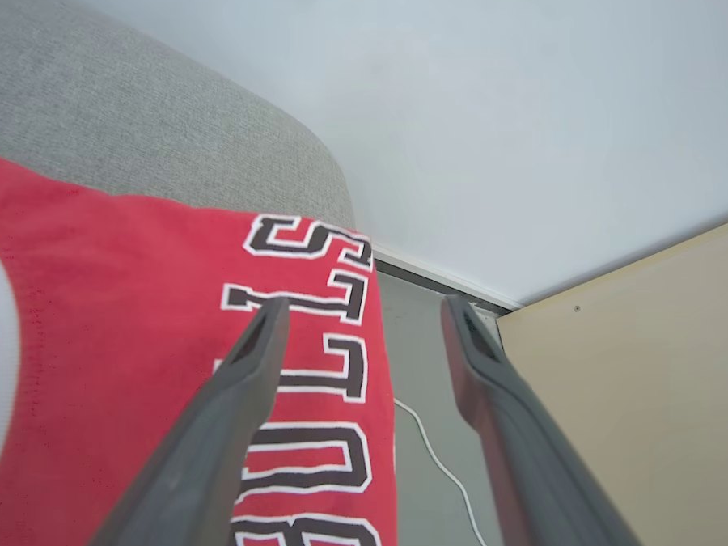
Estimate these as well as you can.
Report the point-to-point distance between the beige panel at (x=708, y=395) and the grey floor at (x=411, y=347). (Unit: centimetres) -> It comes to 57 cm.
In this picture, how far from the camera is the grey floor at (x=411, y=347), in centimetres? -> About 82 cm.
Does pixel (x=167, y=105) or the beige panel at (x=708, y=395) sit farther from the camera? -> The beige panel at (x=708, y=395) is further away.
